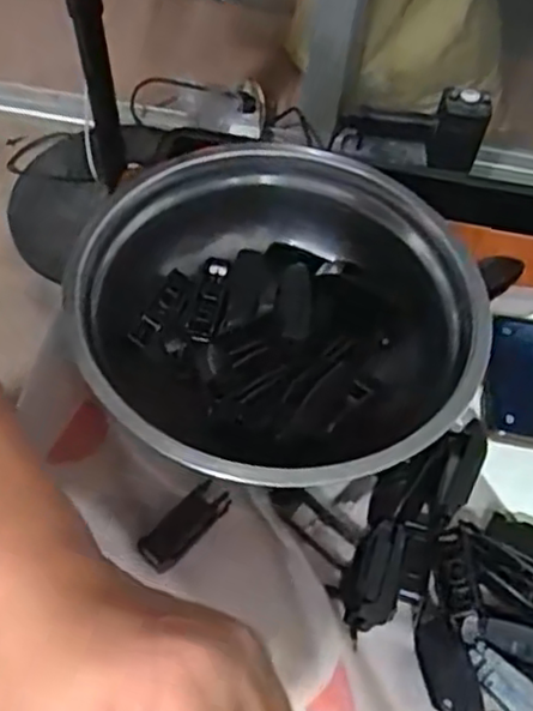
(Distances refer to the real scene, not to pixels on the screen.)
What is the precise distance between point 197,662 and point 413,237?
0.288 meters

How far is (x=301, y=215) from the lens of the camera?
0.453 meters

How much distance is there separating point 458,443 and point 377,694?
0.123m

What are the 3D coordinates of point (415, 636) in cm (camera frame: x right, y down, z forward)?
(6.4, 12.2, 36.1)

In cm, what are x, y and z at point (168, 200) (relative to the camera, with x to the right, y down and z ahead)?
(-5.4, -8.5, 42.6)

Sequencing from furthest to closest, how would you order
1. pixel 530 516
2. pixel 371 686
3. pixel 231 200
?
pixel 231 200 > pixel 530 516 > pixel 371 686

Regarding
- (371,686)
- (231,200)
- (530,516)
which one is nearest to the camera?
(371,686)

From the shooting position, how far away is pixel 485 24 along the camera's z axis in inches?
49.07

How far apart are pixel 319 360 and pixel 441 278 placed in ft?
0.254

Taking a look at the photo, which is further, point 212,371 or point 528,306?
point 528,306

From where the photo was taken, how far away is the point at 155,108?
1.336 meters

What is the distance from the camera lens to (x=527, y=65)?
1.293 meters

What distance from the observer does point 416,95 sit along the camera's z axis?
4.368ft

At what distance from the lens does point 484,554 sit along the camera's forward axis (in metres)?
0.376

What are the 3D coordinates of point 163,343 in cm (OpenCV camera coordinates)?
(-5.6, -0.7, 42.4)

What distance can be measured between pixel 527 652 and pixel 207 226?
27.0cm

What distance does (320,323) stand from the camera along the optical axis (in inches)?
16.98

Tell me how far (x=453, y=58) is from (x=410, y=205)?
966mm

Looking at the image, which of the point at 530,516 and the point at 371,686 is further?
the point at 530,516

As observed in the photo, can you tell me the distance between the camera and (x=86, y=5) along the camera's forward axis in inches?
35.22

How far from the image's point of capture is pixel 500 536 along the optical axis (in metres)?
0.377

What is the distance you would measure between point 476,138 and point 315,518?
2.974ft
